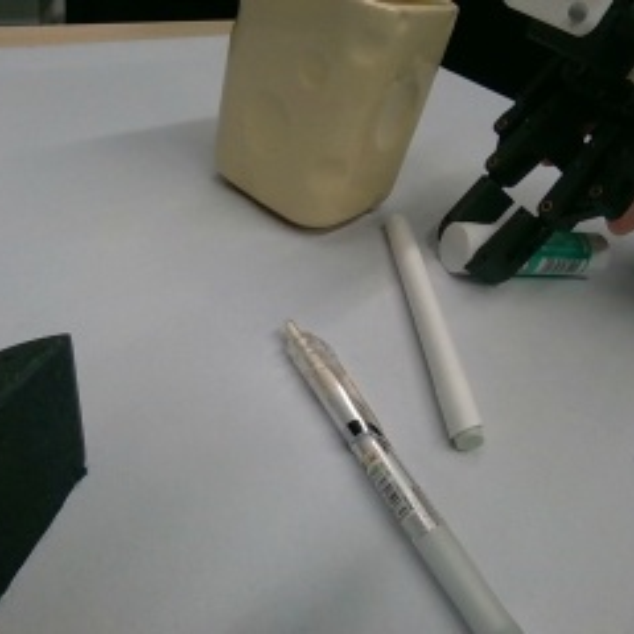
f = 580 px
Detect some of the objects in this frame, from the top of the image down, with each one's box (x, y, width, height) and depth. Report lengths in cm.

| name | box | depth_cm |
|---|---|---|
| beige cup | [217, 0, 240, 227] | 24.6 |
| white marker | [386, 217, 97, 235] | 20.3 |
| white pen | [285, 322, 238, 312] | 16.1 |

